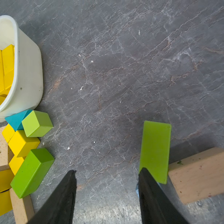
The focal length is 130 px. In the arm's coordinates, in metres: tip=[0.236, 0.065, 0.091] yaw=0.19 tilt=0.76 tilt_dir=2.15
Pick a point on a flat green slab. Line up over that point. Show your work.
Flat green slab: at (155, 151)
Where the gripper would land: (127, 162)
Gap right in the image ~ 0.037 m
Gap up in the image ~ 0.017 m
Image right, in the arm's axes = (cos(yaw), sin(yaw)) = (cos(0.19), sin(0.19)) = (0.982, 0.189)
Image up, in the arm's axes = (-sin(yaw), cos(yaw)) = (-0.189, 0.982)
Move = gap right * image right + gap up * image up = 0.037 * (0.982, 0.189) + 0.017 * (-0.189, 0.982) = (0.033, 0.024) m
New position = tip + move = (0.236, 0.065) + (0.033, 0.024) = (0.269, 0.089) m
Length of the move = sqrt(0.033**2 + 0.024**2) = 0.041 m
Lined up already (within 0.02 m)? 0.041 >= 0.02, so no
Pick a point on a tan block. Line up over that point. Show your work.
Tan block: at (207, 174)
Where the gripper would land: (127, 162)
Gap right in the image ~ 0.082 m
Gap up in the image ~ -0.002 m
Image right, in the arm's axes = (cos(yaw), sin(yaw)) = (cos(0.19), sin(0.19)) = (0.982, 0.189)
Image up, in the arm's axes = (-sin(yaw), cos(yaw)) = (-0.189, 0.982)
Move = gap right * image right + gap up * image up = 0.082 * (0.982, 0.189) + (-0.002) * (-0.189, 0.982) = (0.081, 0.014) m
New position = tip + move = (0.236, 0.065) + (0.081, 0.014) = (0.317, 0.079) m
Length of the move = sqrt(0.081**2 + 0.014**2) = 0.082 m
Lined up already (within 0.02 m)? 0.082 >= 0.02, so no
